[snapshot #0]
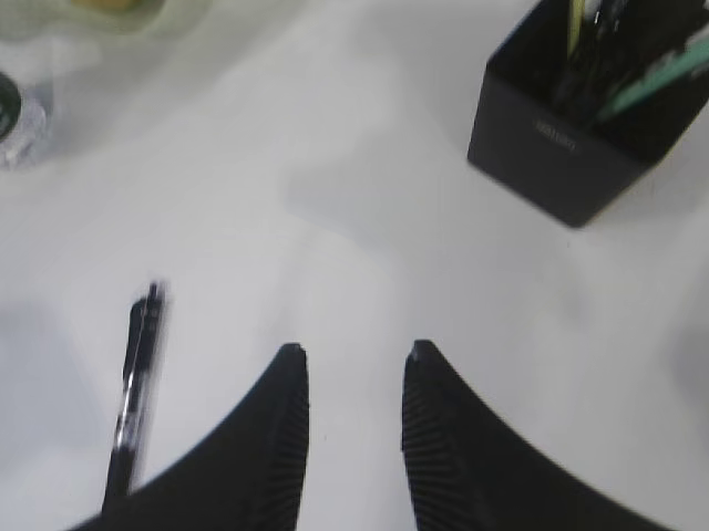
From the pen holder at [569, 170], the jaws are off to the left as seen in the photo.
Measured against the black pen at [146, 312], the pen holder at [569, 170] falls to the right in the image.
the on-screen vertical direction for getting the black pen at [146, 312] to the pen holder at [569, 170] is up
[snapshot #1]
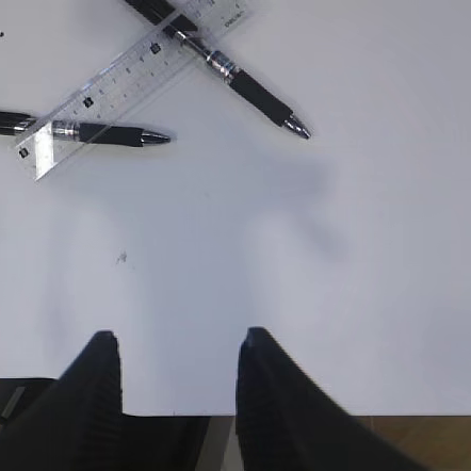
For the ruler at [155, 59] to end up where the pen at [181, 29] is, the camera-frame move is 1.5cm right, 1.6cm up and 0.3cm back.
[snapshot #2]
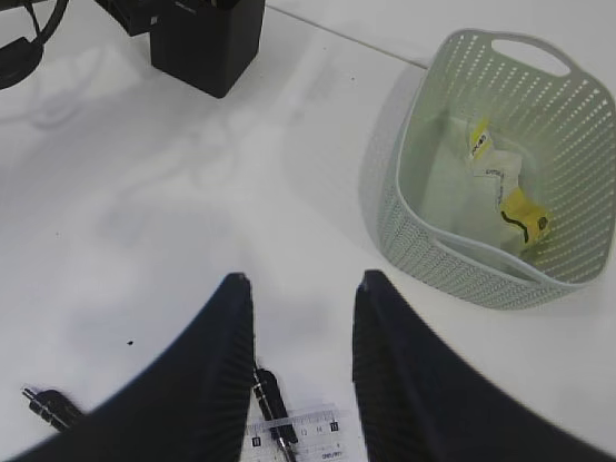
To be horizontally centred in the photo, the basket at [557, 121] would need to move left.
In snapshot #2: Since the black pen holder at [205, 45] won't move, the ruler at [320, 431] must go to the left in the image to meet it.
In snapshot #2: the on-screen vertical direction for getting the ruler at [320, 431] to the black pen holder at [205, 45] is up
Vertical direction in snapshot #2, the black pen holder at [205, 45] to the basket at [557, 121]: down.
